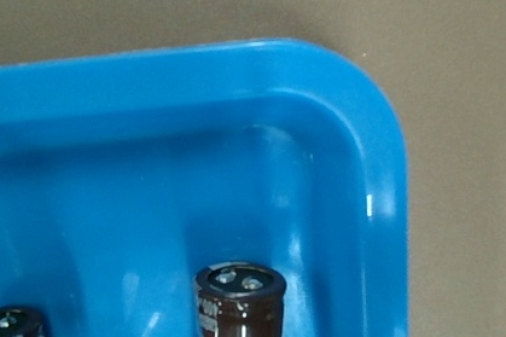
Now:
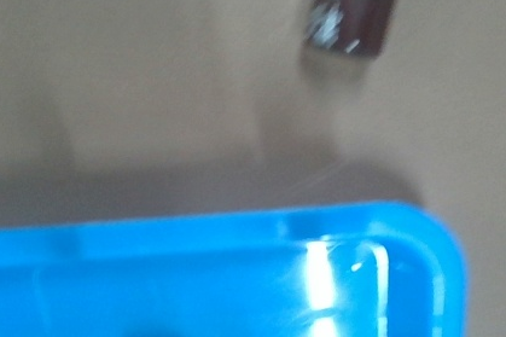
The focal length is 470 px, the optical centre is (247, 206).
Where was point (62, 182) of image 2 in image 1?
out of view
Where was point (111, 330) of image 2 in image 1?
out of view
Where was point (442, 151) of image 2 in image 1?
out of view
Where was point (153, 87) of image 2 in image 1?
out of view
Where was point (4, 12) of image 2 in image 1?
out of view
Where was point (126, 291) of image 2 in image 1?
out of view
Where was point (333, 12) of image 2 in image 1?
out of view
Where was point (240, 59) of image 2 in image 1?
out of view
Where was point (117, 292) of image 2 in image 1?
out of view
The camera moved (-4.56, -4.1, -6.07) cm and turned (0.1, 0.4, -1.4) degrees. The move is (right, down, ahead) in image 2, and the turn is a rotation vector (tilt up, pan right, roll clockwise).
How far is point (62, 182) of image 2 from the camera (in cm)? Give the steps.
Match in image 1: out of view, so can't triangulate
Depth by eye: about 20.4 cm
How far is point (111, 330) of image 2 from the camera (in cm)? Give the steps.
Match in image 1: out of view, so can't triangulate
Depth by eye: about 22.1 cm
